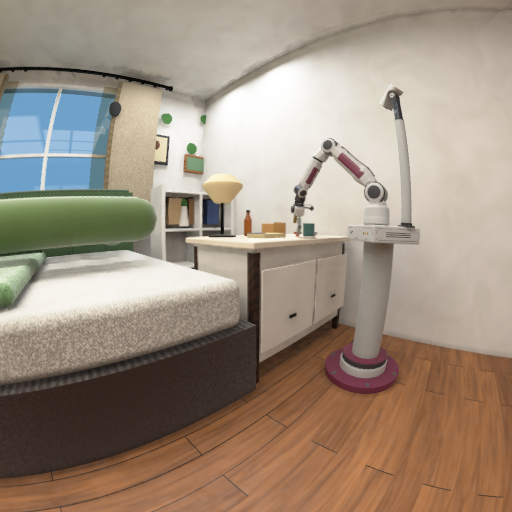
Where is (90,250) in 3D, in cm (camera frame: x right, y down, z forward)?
(-176.9, -5.9, 206.9)

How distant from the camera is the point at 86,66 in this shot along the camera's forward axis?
1.676m

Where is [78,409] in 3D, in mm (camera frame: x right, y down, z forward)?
(-591, 511, 498)

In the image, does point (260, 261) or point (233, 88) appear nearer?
point (260, 261)

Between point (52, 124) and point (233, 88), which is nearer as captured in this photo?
point (52, 124)

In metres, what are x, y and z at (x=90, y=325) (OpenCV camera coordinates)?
(-0.515, 0.216, 0.580)

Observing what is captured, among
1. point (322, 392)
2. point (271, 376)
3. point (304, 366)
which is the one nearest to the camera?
point (322, 392)

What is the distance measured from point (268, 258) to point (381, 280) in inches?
23.60

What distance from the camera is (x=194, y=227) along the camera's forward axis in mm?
2584

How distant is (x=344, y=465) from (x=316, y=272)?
1106 millimetres

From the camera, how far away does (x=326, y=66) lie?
174.2 cm

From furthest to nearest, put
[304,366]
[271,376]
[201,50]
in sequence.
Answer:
[201,50]
[304,366]
[271,376]

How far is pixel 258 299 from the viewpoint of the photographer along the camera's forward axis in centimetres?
112.8

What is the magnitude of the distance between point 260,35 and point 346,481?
3413 mm

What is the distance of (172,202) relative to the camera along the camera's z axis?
235.5 centimetres

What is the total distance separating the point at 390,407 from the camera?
2.847 ft

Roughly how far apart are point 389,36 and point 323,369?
285.0cm

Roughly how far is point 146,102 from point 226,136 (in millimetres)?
1217

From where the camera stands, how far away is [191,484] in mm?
519

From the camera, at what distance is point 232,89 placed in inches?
107.36

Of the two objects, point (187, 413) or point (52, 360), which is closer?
point (52, 360)

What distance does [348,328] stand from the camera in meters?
1.874

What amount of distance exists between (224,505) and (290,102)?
9.874 feet
